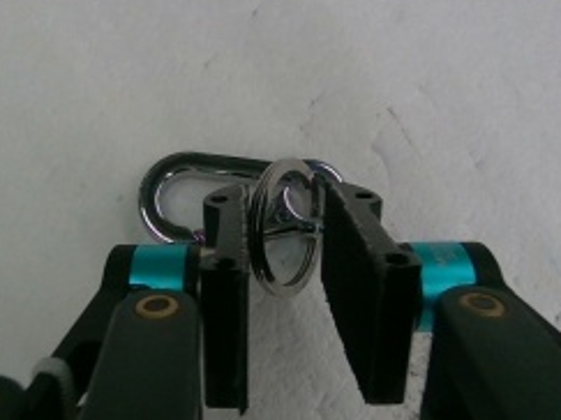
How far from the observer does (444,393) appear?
0.07 meters

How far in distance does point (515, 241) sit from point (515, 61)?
49 millimetres

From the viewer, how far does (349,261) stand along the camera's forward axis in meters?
0.08

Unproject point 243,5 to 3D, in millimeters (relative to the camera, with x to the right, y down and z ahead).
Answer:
(-10, -53, 130)

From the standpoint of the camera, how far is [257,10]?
0.13 metres

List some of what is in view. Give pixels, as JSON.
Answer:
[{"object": "key ring", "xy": [282, 229]}]

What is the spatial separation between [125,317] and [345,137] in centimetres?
8.1

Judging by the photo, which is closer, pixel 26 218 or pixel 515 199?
pixel 26 218

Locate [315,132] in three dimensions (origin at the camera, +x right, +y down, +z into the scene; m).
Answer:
(0.008, -0.019, 0.127)

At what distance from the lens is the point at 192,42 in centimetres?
12.6

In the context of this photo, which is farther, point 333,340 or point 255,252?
point 333,340

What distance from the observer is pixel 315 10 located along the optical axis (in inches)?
5.23

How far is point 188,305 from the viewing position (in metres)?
0.07

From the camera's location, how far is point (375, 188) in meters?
0.13

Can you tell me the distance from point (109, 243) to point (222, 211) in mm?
41

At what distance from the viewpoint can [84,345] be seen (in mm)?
66

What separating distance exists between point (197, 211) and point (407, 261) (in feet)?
0.20
